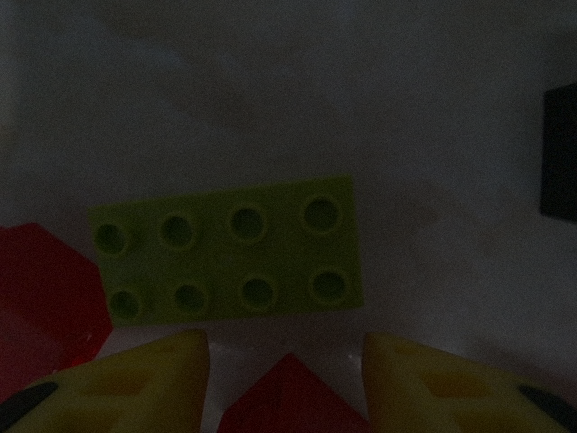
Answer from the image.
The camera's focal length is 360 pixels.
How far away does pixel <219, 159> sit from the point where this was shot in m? ~0.099 m
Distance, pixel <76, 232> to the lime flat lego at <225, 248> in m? ~0.056 m
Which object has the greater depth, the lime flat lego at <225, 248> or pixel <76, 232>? pixel <76, 232>
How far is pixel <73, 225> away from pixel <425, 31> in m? ~0.112 m
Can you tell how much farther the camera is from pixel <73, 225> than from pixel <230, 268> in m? ~0.025 m
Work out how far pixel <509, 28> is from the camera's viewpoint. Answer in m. ~0.087 m
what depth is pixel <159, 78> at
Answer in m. ~0.096 m
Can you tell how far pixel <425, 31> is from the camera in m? ~0.088 m
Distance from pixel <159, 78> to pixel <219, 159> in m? ~0.027 m
